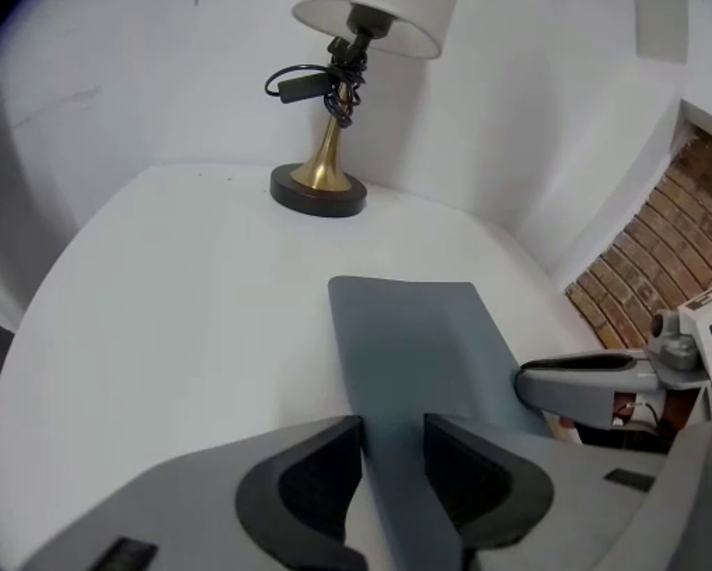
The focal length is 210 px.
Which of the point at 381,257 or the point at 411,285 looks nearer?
the point at 411,285

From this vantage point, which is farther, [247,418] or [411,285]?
[411,285]

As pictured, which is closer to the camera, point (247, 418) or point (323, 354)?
point (247, 418)

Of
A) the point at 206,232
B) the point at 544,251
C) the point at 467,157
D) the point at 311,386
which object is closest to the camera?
the point at 311,386

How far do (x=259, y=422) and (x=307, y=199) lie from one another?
0.22 metres

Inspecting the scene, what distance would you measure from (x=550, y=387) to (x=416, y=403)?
0.09 m

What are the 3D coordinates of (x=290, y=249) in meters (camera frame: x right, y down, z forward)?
(-0.062, -0.035, 0.202)

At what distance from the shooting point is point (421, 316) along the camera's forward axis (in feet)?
0.47

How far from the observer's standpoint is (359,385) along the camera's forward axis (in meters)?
0.12

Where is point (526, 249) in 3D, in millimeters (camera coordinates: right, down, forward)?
(513, -125, 521)

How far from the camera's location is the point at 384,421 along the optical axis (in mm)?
103

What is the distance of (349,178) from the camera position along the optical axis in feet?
1.02

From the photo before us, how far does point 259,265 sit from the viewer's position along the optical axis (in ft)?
0.58

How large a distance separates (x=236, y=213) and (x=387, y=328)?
0.678 feet

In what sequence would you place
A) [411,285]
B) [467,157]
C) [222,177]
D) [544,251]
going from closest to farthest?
[411,285]
[222,177]
[467,157]
[544,251]

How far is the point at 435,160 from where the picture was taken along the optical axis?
37.6cm

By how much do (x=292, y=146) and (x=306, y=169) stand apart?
115 millimetres

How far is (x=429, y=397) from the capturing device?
0.11m

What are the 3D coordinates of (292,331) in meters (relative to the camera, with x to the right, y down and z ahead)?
(-0.044, 0.031, 0.141)

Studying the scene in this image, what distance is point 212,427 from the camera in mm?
89

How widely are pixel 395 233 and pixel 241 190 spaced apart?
213 millimetres

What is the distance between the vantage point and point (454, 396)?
11.3cm

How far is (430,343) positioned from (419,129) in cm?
38.6
